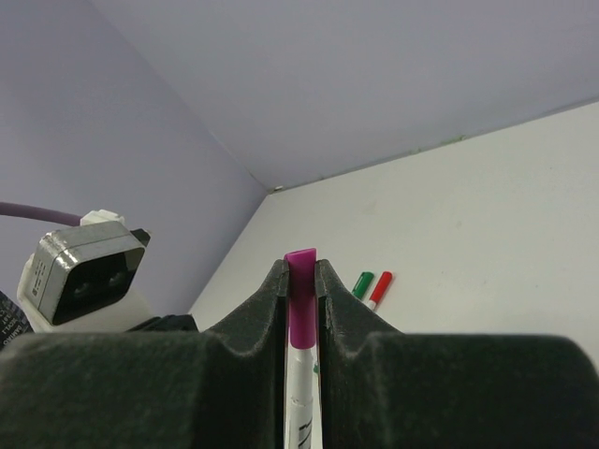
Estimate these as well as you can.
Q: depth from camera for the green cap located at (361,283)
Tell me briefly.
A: About 462 mm.
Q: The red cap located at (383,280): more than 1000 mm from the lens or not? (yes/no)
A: No
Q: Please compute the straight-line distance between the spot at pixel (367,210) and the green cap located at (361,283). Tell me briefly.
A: I get 159 mm.
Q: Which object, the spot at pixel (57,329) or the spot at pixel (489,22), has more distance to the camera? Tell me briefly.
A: The spot at pixel (489,22) is deeper.
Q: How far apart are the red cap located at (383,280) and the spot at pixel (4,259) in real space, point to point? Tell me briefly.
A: Around 609 mm.
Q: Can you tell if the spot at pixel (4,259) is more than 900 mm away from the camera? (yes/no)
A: No
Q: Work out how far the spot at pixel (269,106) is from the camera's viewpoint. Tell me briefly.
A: Roughly 725 mm from the viewpoint.
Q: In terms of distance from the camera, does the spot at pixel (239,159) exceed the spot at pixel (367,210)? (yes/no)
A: Yes
